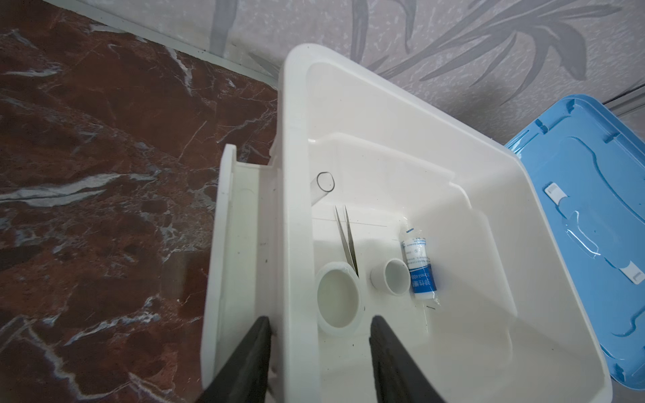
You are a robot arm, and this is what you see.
If the white bin @ (505, 345) were pushed directly away from the centre of the photo, which way would it move in the image, right or left? Right.
For the white bin @ (505, 345) to come late in a sideways sweep across the picture, which side should the sweep start on, left or right? Left.
